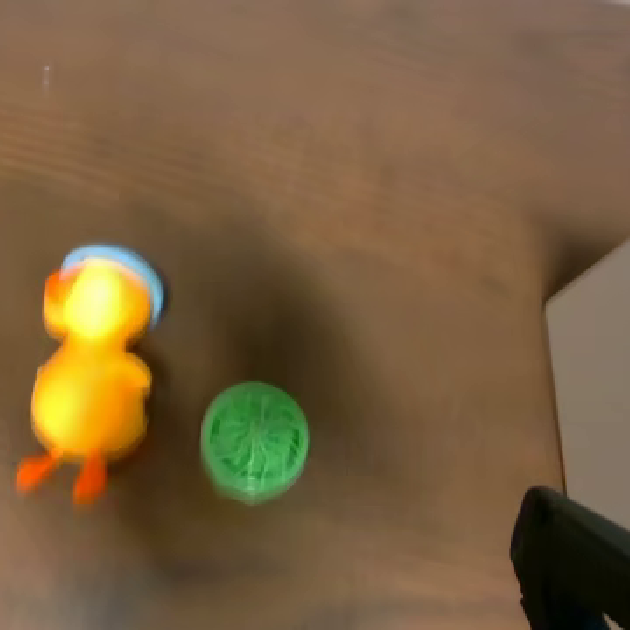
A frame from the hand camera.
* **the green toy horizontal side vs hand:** Right
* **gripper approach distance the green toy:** 14.8 cm
